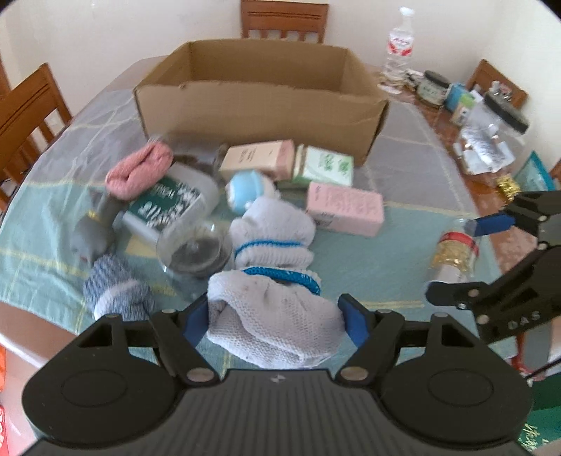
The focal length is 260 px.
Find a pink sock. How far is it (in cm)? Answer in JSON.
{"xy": [139, 171], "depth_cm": 20.3}
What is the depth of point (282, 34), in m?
0.91
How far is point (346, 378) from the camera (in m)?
0.06
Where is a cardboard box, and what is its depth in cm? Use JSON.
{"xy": [234, 92], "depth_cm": 24.1}
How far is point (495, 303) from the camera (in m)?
0.11
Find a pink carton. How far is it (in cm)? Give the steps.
Pixel: (337, 208)
Edges: (341, 231), (349, 187)
Apparent size = sqrt((349 - 341)**2 + (231 - 187)**2) = 45 px
Actual size ~ 4.6 cm
Depth = focal length * actual size / apparent size = 260 * 4.6 / 45 = 26.6 cm
